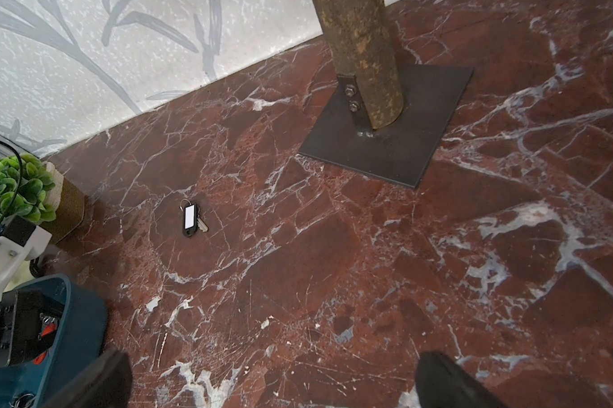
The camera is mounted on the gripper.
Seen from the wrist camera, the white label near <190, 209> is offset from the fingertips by four inches left.
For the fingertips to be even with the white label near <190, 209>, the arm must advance eleven inches.
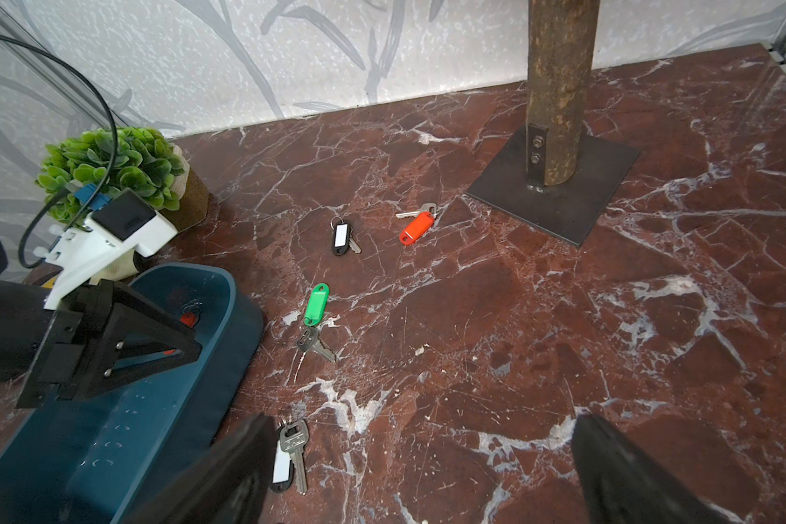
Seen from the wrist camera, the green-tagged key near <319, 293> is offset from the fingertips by five inches left.
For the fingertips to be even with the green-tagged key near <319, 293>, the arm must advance nine inches.
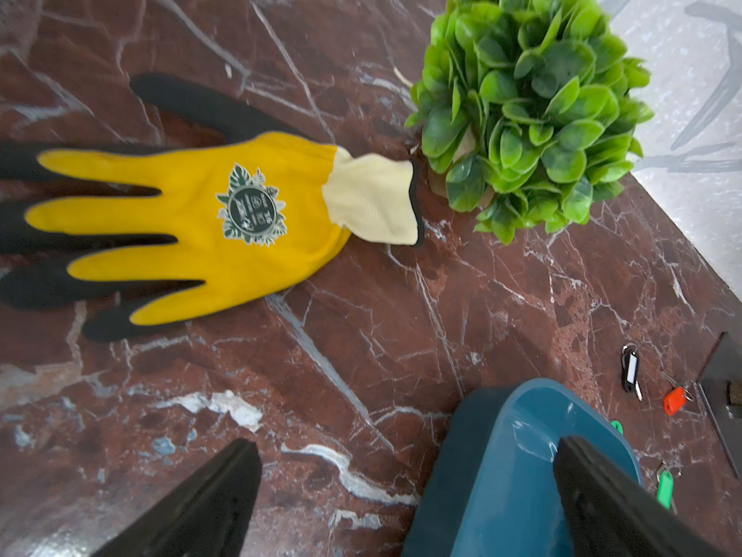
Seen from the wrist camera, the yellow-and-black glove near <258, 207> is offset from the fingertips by four inches left.
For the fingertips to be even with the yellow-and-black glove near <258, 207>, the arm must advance five inches.
